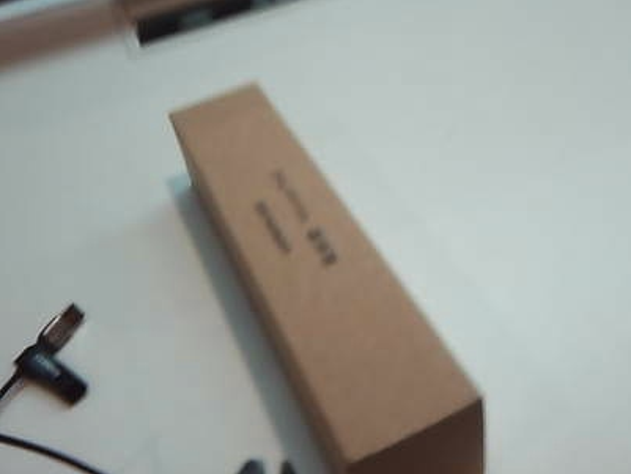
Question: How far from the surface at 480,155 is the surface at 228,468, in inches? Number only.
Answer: 11.1

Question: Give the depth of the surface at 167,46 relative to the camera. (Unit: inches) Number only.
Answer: 27.0

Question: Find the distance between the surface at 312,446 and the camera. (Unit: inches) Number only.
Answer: 14.9

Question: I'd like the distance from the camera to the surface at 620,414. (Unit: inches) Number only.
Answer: 14.5

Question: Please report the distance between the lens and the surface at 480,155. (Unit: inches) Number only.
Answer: 20.4

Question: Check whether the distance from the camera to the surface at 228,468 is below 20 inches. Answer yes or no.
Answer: yes

